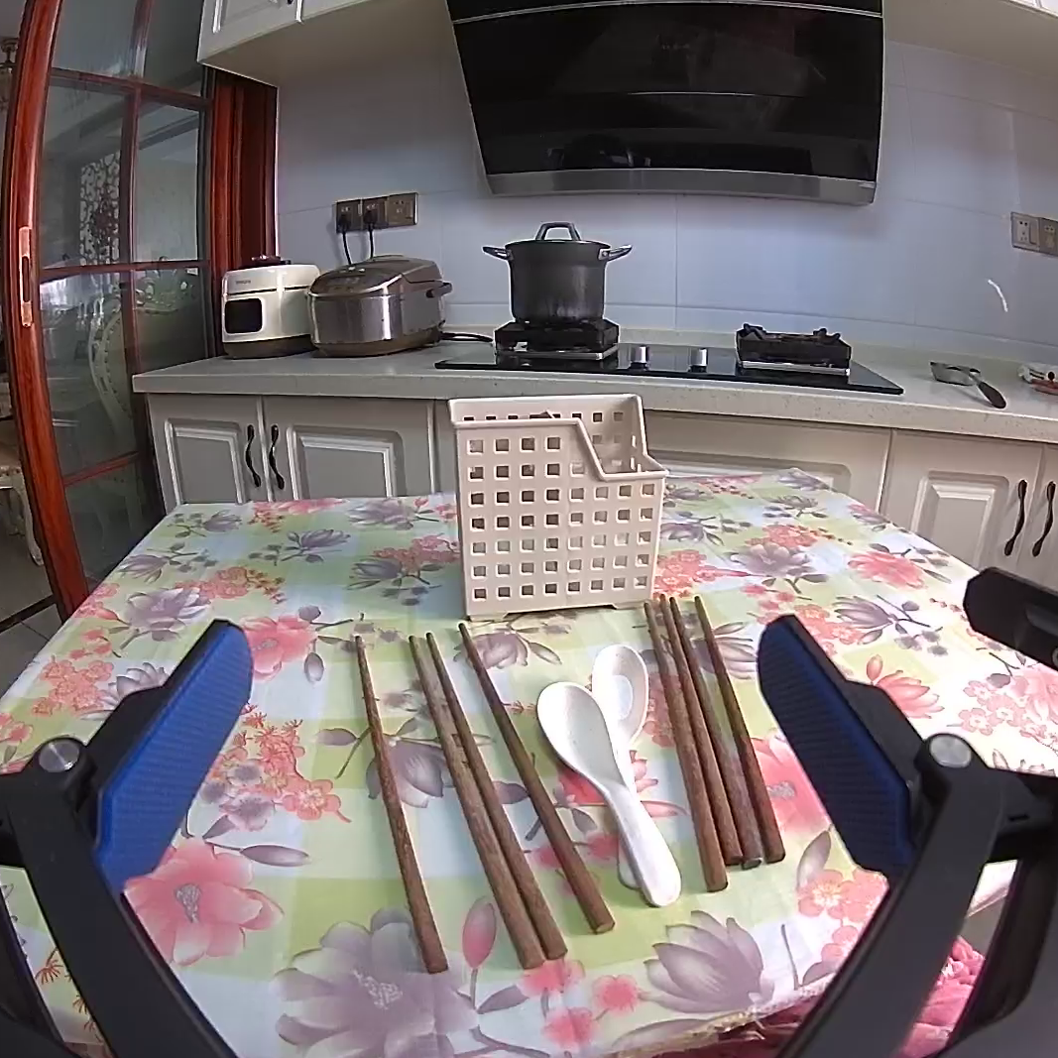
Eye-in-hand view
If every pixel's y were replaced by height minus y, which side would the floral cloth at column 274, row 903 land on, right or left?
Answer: left
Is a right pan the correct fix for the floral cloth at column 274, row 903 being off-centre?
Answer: no
